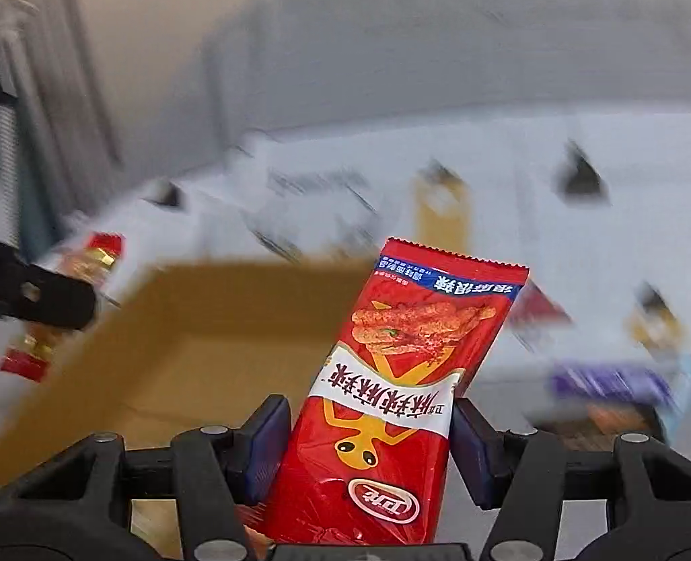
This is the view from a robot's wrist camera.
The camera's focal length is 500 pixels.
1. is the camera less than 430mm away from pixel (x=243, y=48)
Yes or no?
no
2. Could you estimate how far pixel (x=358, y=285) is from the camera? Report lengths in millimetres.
466
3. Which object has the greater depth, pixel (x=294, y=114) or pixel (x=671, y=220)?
pixel (x=294, y=114)
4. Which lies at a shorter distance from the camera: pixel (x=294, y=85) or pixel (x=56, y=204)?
pixel (x=294, y=85)
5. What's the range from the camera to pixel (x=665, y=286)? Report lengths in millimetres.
445
